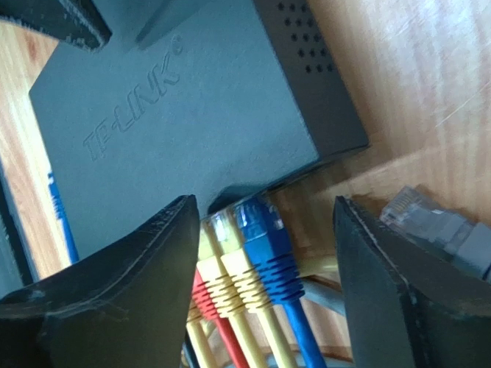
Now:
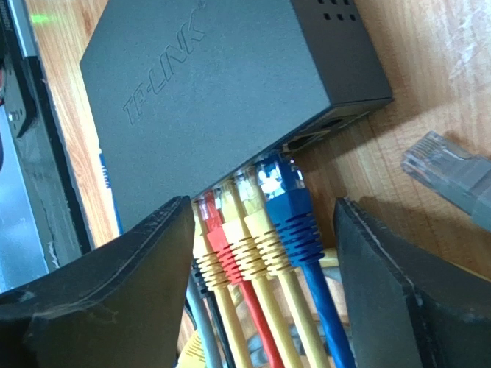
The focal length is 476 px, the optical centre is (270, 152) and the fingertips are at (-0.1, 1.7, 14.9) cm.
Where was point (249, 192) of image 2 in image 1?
[226, 232]
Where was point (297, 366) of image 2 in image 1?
out of view
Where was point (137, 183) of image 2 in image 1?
[98, 217]
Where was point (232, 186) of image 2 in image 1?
[207, 226]
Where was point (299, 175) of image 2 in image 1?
[277, 216]
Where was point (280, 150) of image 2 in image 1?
[260, 193]
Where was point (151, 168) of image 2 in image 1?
[116, 203]
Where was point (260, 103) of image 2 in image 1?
[242, 149]
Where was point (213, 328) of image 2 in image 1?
[187, 361]
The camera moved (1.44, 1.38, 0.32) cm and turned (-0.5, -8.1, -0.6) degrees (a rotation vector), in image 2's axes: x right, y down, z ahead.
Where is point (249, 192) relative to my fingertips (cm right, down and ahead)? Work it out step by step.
Same point in image 1: (226, 232)
Lens distortion: small
With the camera's turn undone = (226, 232) rotated by (0.5, 8.1, 0.6) degrees = (293, 227)
Disparity in x = 293 - 249 = 44 px
Pixels from centre = 293 - 270 = 23 px
Depth = (focal length * move right - pixels from centre * move ahead) / disparity = (476 * 1.44 - 23 * 0.32) / 44 = (685.44 - 7.36) / 44 = 678.08 / 44 = 15.4 cm
Right of the camera = (x - centre x) * depth / focal length = (249 - 270) * 15.4 / 476 = -0.7 cm
Down from the camera = (y - centre y) * depth / focal length = (192 - 152) * 15.4 / 476 = 1.3 cm
From the fingertips = (right, down, depth) - fingertips = (-0.7, 1.3, 15.4) - (-0.1, 1.7, 14.9) = (-0.6, -0.4, 0.5) cm
Would closing now pinch that exact spot? maybe
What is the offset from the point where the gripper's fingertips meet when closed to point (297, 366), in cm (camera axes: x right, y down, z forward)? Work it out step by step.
Same point in image 1: out of view, so can't triangulate
Estimated depth: about 16.4 cm
Right of the camera = (x - centre x) * depth / focal length = (297 - 270) * 16.4 / 476 = 0.9 cm
Down from the camera = (y - centre y) * depth / focal length = (366 - 152) * 16.4 / 476 = 7.4 cm
From the fingertips = (right, down, depth) - fingertips = (0.9, 7.4, 16.4) - (-0.1, 1.7, 14.9) = (1.0, 5.7, 1.5) cm
Would closing now pinch that exact spot? no
